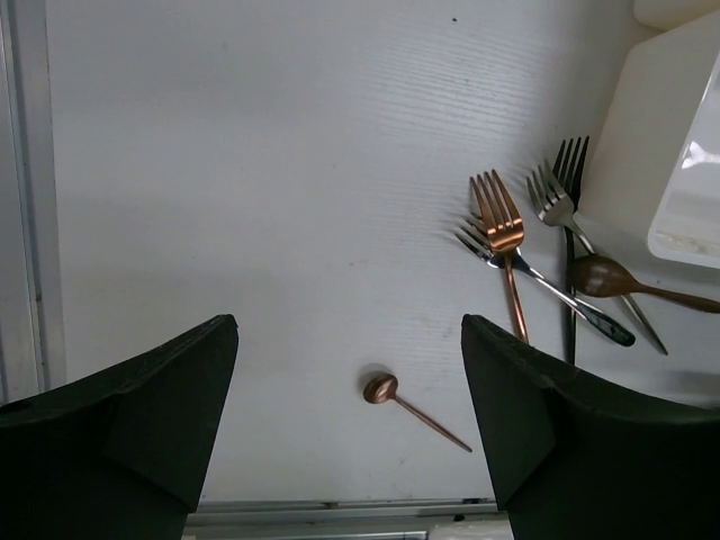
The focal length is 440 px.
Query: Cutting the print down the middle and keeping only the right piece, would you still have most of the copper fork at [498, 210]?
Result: yes
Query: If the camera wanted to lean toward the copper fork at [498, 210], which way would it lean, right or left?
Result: right
